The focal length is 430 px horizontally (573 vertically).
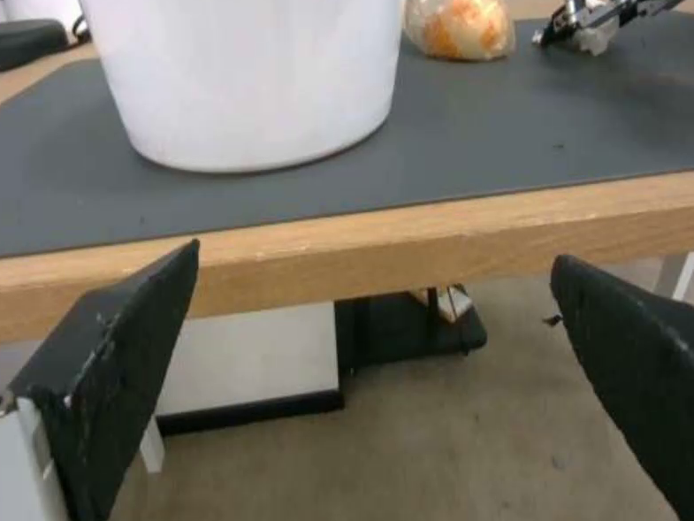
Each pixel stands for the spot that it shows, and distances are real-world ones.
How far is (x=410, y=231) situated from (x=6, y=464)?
0.614 feet

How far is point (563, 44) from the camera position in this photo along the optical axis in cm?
46.7

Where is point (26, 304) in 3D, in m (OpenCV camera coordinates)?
(-0.164, 0.017, 0.214)

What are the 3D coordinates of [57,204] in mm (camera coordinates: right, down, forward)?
(-175, -25, 255)

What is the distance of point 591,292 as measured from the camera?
104 millimetres

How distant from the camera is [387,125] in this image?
32.3cm

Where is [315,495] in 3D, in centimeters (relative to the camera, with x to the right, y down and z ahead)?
(-7.4, 41.0, 99.4)

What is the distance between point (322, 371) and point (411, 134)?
2.834 feet

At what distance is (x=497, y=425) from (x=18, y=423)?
1162mm

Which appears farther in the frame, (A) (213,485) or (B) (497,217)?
(A) (213,485)

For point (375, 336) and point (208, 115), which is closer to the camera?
point (208, 115)

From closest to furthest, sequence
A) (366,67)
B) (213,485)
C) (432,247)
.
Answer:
(432,247) < (366,67) < (213,485)

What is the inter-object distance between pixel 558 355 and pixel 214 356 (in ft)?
3.19

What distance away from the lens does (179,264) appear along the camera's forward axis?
114mm

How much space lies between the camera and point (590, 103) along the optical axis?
33.5 cm

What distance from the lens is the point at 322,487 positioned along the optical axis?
100.7cm

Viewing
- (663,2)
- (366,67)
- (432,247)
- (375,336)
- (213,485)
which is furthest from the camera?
(375,336)

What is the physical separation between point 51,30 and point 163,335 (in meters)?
0.67

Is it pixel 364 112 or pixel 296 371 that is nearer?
pixel 364 112

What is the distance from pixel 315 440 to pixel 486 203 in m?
0.94

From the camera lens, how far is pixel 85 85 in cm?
44.9

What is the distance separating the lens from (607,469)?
3.325ft

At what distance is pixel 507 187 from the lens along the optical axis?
24.8 centimetres
